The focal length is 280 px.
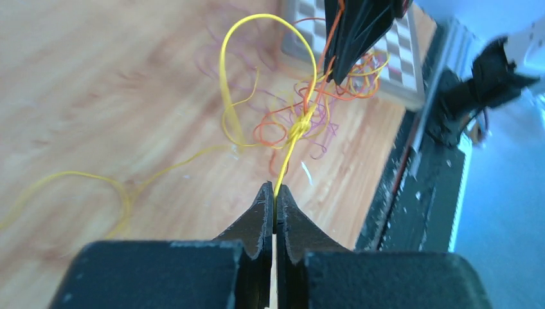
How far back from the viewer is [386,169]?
45.6 centimetres

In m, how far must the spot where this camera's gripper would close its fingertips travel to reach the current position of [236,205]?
0.199

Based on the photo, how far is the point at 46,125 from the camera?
28.6 cm

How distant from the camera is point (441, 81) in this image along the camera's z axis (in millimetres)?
581

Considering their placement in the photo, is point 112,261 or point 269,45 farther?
point 269,45

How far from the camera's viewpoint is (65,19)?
32.8 cm

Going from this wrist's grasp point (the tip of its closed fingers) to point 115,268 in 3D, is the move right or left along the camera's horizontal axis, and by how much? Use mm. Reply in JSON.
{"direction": "left", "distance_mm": 17}

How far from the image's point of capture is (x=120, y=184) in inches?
11.65

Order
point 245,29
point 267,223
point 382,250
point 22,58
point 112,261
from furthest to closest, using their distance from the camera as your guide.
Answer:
point 245,29, point 382,250, point 22,58, point 267,223, point 112,261

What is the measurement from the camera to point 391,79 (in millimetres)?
490

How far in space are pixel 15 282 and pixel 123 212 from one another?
0.319 feet

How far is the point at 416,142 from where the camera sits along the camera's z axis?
499 millimetres

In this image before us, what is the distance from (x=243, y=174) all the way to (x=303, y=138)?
0.107 meters

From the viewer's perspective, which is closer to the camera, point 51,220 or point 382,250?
point 51,220

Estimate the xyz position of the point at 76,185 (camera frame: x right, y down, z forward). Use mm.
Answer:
(-205, 28, 280)

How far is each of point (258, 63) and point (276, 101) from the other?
0.216 ft

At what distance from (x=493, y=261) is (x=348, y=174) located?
0.312m

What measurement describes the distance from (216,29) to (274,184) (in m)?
0.243

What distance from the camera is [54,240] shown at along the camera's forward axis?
26.0cm

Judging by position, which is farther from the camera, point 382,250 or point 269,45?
point 269,45

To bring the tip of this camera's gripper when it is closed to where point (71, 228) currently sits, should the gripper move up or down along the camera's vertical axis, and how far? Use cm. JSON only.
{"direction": "down", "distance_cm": 5.2}

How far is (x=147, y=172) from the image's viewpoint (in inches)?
12.21

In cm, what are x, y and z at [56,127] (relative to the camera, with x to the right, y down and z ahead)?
(-23.2, -3.1, 28.9)

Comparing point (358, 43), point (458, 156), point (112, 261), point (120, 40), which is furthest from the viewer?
point (458, 156)

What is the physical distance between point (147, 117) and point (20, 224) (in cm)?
15.7

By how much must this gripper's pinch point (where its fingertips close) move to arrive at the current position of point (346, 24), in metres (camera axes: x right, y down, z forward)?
(0.060, -0.130, 0.085)

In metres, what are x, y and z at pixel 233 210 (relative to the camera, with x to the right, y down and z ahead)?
(-0.053, 0.064, 0.334)
